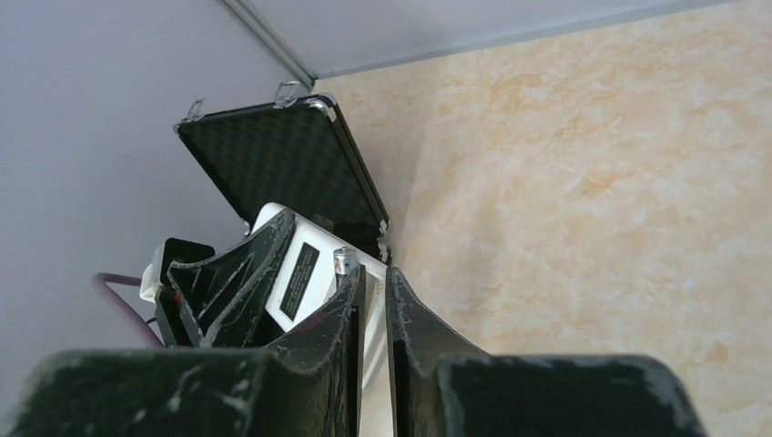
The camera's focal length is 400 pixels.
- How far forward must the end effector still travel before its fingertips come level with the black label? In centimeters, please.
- 3.3 centimetres
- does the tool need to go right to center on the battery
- no
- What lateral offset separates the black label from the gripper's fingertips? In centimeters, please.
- left: 3.4 centimetres
